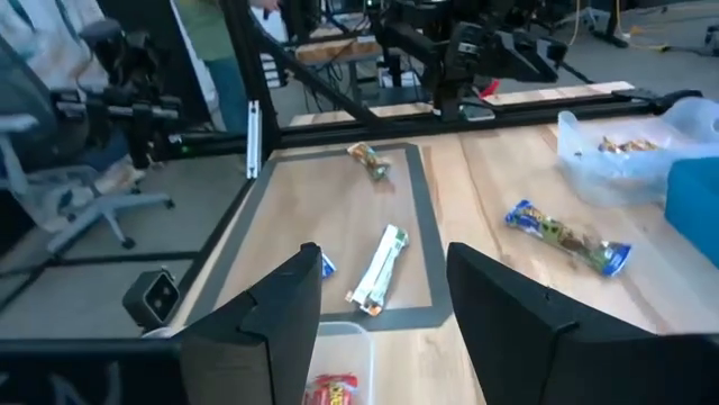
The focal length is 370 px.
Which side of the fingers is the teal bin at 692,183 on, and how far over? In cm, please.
Right by 34.4 cm.
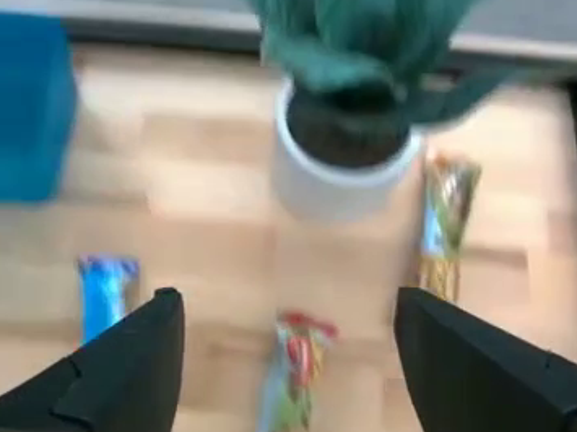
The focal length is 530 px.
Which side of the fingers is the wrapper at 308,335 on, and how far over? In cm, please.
Right by 2.5 cm.
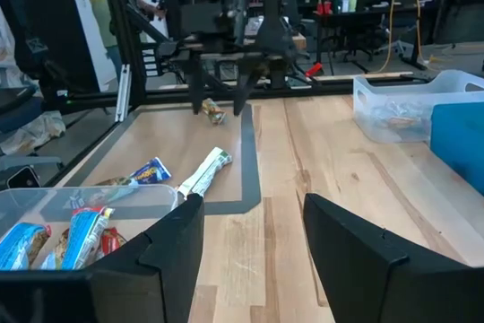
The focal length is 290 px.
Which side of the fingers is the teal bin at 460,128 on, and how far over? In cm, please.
Right by 28.0 cm.
